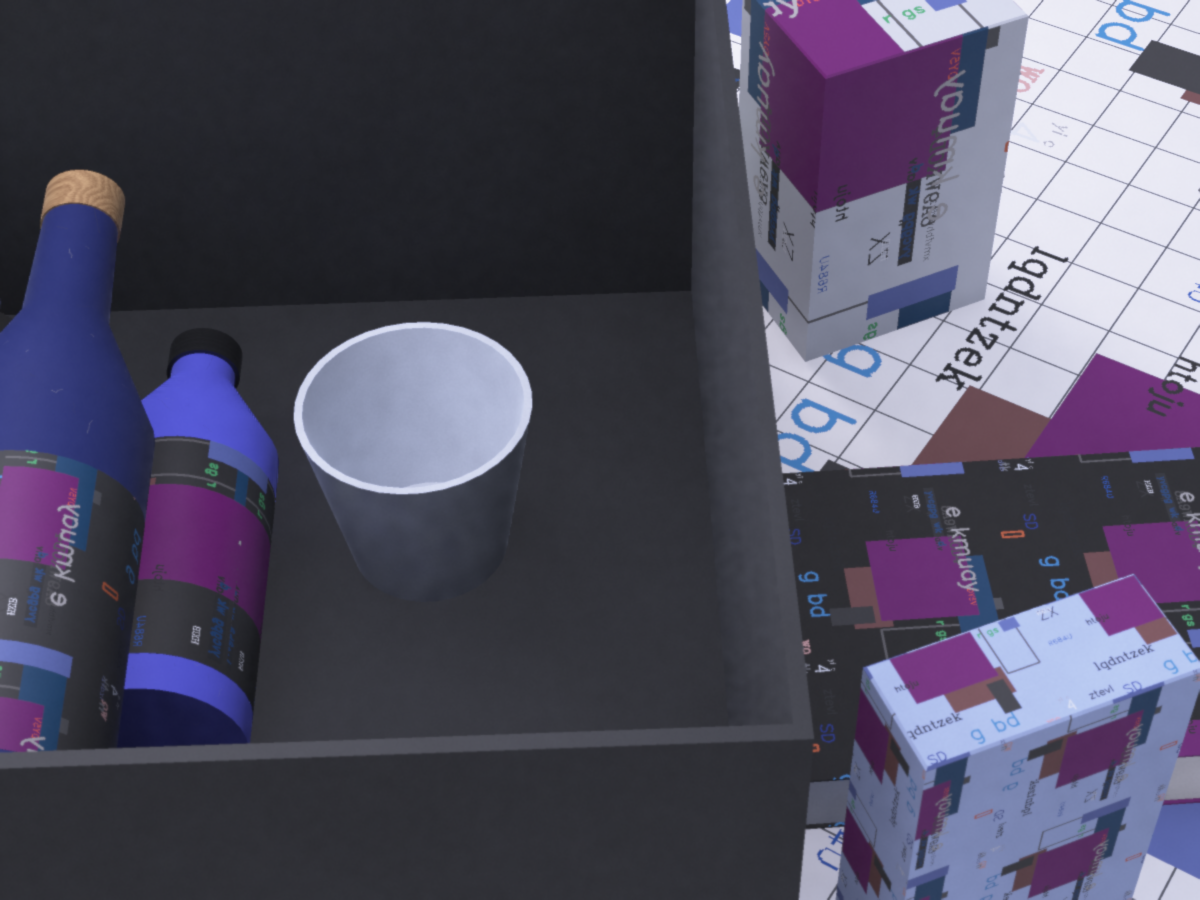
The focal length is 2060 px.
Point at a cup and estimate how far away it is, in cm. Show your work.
Pixel: (418, 436)
Endpoints: (376, 329), (490, 575)
Size in pixels = √((490 - 376)² + (575 - 329)²) = 271 px
Actual size ≈ 10.6 cm
Distance from the camera = focal length · actual size / size in pixels = 2060 · 10.6 / 271 = 80.6 cm
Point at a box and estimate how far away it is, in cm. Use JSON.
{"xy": [875, 158], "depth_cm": 83.3}
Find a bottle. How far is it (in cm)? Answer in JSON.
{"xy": [69, 484], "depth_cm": 67.9}
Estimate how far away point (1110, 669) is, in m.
0.567
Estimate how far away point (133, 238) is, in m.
0.901
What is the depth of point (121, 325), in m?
0.926
